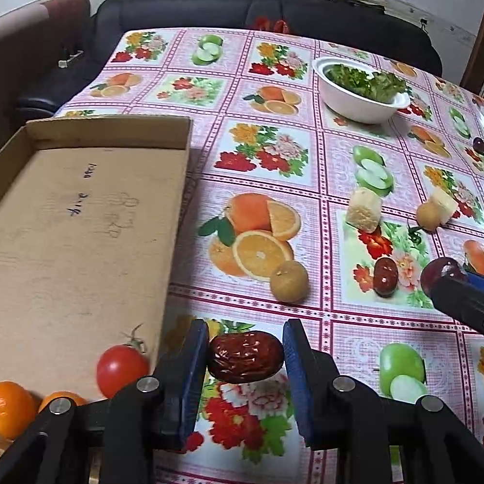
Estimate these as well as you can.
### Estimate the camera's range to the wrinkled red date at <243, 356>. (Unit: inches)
4.7

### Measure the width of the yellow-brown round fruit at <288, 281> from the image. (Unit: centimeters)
2.8

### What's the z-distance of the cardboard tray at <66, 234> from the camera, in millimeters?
213

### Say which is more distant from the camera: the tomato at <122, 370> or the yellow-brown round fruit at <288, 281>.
yellow-brown round fruit

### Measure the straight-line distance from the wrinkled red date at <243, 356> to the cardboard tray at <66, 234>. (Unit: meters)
0.183

